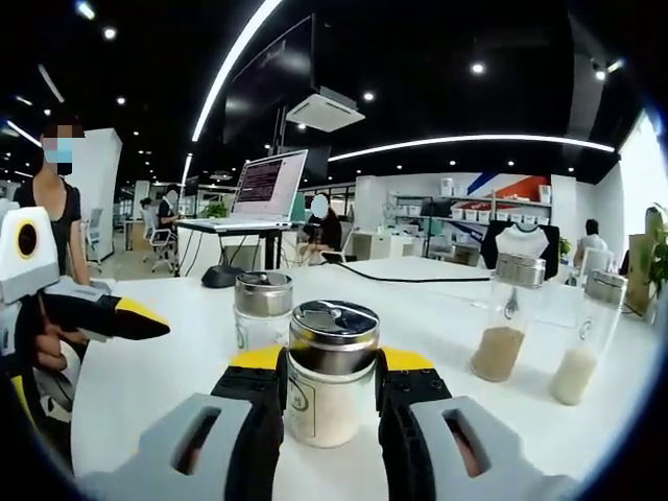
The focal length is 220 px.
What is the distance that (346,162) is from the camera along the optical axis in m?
5.328

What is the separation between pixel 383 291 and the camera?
0.445 meters

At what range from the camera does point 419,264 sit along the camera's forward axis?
0.829 m

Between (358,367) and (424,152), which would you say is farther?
(424,152)

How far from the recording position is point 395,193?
522.4 cm

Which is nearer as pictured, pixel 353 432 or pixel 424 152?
pixel 353 432

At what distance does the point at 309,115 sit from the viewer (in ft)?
9.355

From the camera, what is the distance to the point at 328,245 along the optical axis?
242.8 centimetres

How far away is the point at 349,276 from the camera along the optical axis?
56.5 centimetres

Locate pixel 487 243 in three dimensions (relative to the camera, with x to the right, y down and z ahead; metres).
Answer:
(0.820, -0.034, 0.948)

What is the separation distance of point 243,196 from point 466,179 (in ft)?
17.240

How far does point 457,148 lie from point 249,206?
4.865 m

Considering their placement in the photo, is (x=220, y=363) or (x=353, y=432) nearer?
(x=353, y=432)

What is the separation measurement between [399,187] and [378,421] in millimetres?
5623

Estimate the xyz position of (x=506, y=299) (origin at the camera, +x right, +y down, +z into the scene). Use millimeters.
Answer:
(154, 43, 146)

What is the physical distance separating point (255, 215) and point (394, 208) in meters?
5.018

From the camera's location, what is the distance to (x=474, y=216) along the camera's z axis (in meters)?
4.107

